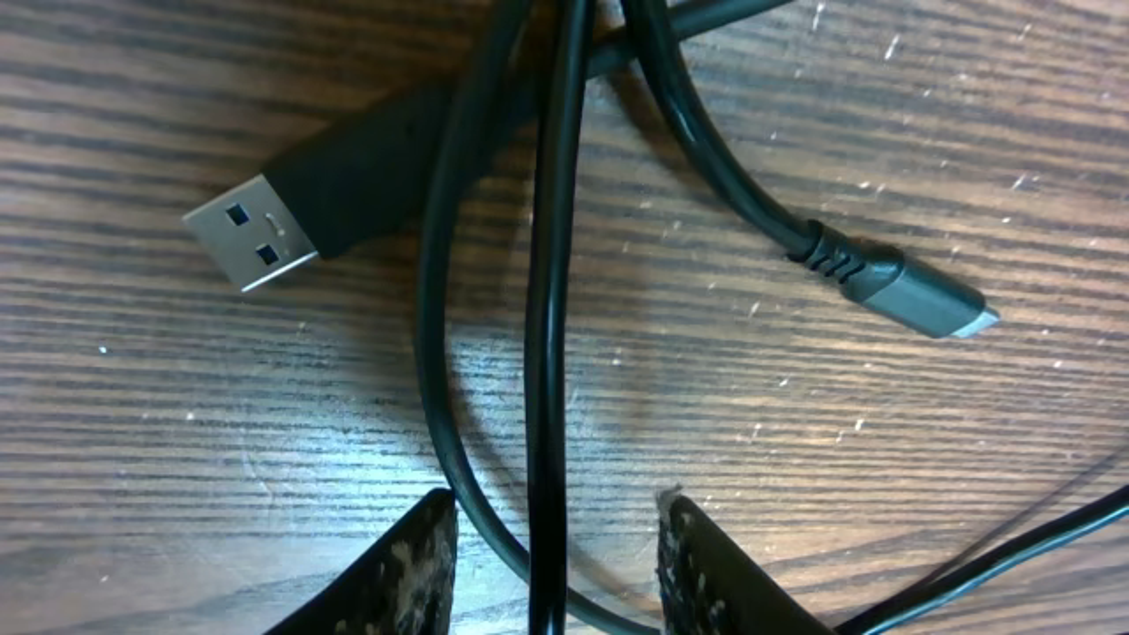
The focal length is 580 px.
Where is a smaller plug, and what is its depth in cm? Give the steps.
Position in the image: (888, 281)
Edge pixels: (882, 315), (911, 257)
Size in the image = sqrt((911 - 882)**2 + (315 - 257)**2) = 65 px
Real size ~ 1.1 cm
Distance from the camera = focal length * real size / size in the image = 580 * 1.1 / 65 = 9.8 cm
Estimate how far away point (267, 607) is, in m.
0.11
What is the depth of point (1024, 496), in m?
0.13
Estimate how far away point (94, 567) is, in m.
0.10
